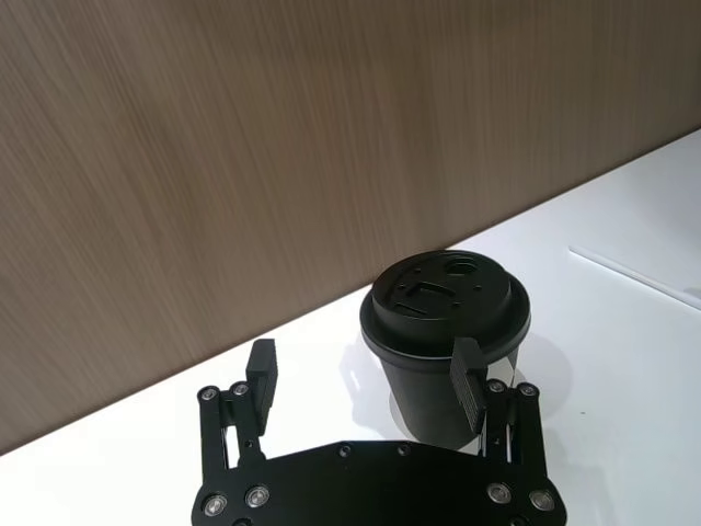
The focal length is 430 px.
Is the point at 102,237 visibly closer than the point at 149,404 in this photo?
Yes

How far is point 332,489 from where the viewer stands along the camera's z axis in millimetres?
100

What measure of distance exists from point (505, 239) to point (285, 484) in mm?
426

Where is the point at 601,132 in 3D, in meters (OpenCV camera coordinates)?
(0.298, -0.162, 0.508)

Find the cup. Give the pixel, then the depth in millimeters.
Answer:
[444,330], 206 millimeters

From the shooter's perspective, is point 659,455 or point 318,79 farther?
point 318,79

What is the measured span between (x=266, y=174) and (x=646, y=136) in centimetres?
49.9

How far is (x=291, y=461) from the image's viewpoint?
10.7cm

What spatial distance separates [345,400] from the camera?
1.102 feet

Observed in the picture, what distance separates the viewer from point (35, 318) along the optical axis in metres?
0.33

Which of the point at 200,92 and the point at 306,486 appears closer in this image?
the point at 306,486

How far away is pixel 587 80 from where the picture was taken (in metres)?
0.46

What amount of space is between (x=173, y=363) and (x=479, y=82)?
0.39m

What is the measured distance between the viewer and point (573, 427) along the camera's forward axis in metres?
0.27

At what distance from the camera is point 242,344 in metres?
0.42

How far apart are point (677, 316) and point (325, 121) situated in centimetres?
31.5

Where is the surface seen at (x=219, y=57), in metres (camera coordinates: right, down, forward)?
(-0.094, -0.150, 0.305)

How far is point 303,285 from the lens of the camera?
0.42 metres
